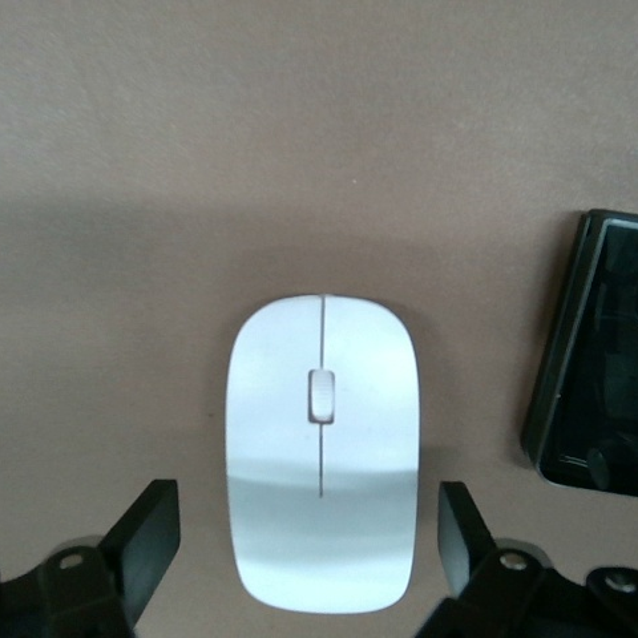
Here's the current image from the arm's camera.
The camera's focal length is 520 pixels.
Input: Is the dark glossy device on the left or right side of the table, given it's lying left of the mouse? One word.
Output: Right
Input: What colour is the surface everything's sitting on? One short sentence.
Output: The surface is a brownish beige.
Input: L/R offset to the white mouse at (322, 452) from the tips?
Output: Right by 0.2 inches
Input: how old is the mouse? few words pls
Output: Can't tell from the photo
